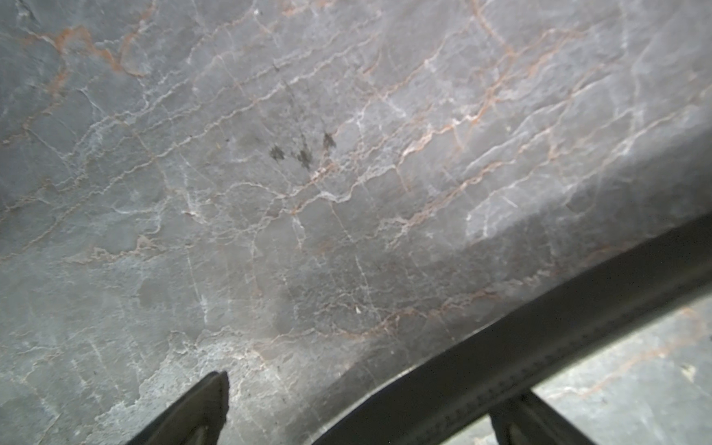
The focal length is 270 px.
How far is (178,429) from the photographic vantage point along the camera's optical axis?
69mm

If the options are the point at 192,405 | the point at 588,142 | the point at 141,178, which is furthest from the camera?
the point at 141,178

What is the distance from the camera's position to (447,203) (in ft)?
0.34

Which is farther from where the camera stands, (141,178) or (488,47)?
(141,178)

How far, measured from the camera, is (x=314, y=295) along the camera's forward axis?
4.50 inches

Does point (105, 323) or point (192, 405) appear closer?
point (192, 405)

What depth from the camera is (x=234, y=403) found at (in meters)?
0.12

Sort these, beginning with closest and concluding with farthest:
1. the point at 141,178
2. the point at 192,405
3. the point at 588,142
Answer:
the point at 192,405 → the point at 588,142 → the point at 141,178

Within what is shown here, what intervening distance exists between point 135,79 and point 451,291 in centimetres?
15.1

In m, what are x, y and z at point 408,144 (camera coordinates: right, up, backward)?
(0.020, 0.027, -0.103)

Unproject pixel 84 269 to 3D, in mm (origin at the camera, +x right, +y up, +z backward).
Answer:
(-126, -21, -126)

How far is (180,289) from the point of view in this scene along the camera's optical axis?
0.12 m

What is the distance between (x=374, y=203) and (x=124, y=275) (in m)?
0.12

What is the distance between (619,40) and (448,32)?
5.6 cm

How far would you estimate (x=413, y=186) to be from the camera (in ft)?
0.34

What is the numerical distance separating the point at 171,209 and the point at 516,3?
0.495 feet

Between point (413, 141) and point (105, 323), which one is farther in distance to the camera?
point (105, 323)

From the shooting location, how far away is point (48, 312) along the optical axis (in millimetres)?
131

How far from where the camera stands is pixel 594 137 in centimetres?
9.5

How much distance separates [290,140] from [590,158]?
11.0 centimetres

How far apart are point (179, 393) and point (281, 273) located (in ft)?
0.25

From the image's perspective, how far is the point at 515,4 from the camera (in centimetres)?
9.4

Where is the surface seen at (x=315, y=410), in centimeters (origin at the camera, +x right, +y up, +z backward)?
(-1.8, -7.8, -12.0)
